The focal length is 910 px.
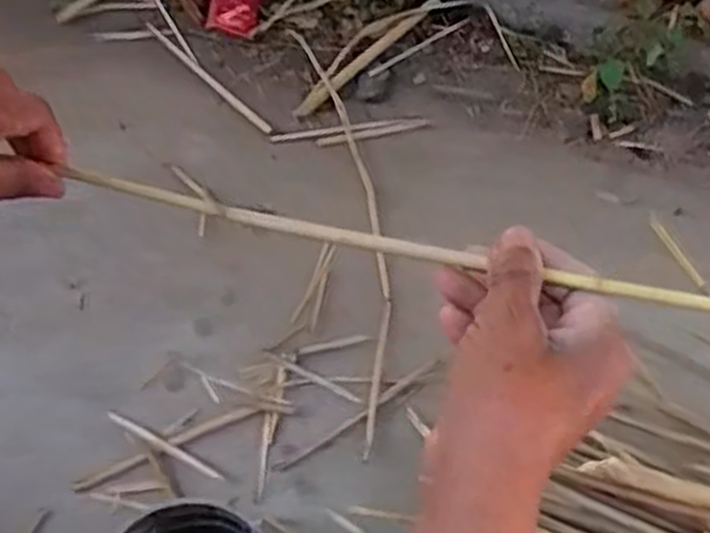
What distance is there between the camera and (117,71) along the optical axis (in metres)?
1.142

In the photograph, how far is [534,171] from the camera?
108.3cm

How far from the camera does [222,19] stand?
45.12 inches

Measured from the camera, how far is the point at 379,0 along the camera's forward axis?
3.781 feet

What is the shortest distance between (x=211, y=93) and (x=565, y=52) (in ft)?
1.444

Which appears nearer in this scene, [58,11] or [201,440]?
[201,440]

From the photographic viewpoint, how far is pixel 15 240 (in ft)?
3.351

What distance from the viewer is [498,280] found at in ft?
1.319

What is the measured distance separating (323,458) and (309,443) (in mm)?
22

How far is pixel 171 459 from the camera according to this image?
35.67 inches

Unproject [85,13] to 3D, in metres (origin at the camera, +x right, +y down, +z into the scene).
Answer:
(-0.341, -0.321, 1.171)

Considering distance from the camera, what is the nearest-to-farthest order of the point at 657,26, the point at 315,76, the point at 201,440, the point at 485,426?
1. the point at 485,426
2. the point at 201,440
3. the point at 657,26
4. the point at 315,76

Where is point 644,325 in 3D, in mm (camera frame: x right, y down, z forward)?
(276, 57, 856)

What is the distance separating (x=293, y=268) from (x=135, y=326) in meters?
0.182

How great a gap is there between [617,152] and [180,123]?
20.89 inches

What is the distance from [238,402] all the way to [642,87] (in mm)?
601

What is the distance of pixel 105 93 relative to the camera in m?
1.113

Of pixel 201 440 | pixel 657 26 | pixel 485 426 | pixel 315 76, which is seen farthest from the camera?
pixel 315 76

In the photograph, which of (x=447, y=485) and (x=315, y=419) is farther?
(x=315, y=419)

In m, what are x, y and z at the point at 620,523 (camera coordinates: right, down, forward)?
(0.233, 0.225, 0.792)

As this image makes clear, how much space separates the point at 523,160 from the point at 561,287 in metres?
0.691

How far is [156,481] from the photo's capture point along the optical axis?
90.1cm

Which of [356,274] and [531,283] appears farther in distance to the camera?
[356,274]
